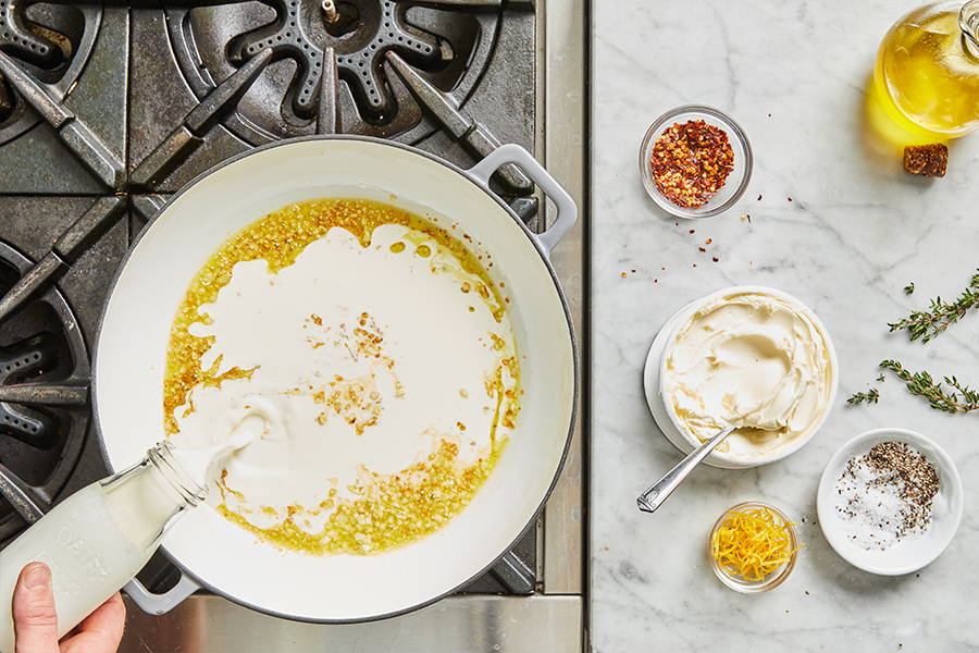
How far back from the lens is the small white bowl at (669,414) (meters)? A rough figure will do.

0.84 meters

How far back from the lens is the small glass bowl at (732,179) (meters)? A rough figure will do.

0.87 meters

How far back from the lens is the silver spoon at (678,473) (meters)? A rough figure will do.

0.82 meters

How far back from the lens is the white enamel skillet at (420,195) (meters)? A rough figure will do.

0.88 meters

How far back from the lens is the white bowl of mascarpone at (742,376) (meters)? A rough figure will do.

0.85 meters

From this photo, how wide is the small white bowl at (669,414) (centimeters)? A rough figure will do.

11 centimeters

